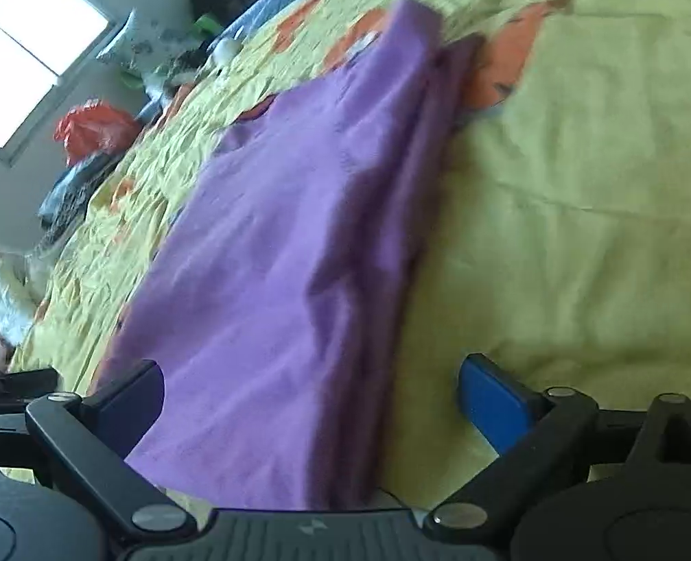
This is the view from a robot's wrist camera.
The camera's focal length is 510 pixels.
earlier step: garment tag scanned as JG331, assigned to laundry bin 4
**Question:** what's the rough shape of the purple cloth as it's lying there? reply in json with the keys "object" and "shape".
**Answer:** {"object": "purple cloth", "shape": "long, roughly rectangular"}

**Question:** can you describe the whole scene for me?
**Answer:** a gripper with black arms and blue pads is held over a bed covered by a yellow-green sheet with orange patches. a folded purple cloth item lies on the sheet. behind it there's a pile of assorted stuff, including a shiny red plastic bag, near a bright window.

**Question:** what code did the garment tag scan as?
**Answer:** the garment tag scanned as JG331.

**Question:** Can you tell how far the spot at pixel (29,282) is from the camera in inches?
**Answer:** 37.1

**Question:** Please identify which of the bedsheet seen at (660,163) and the spot at pixel (386,186) is nearest the camera.
**Answer:** bedsheet seen at (660,163)

**Question:** Give me the depth of the spot at pixel (36,279). I need it in inches.
**Answer:** 37.0

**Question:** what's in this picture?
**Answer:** a purple piece of clothing is laid out on a bed with a yellow-green sheet, with a black gripper in front of it.

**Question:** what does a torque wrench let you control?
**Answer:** how tightly a bolt is turned

**Question:** Is the spot at pixel (56,256) less than 16 inches out from the lens? (Y/N)
**Answer:** N

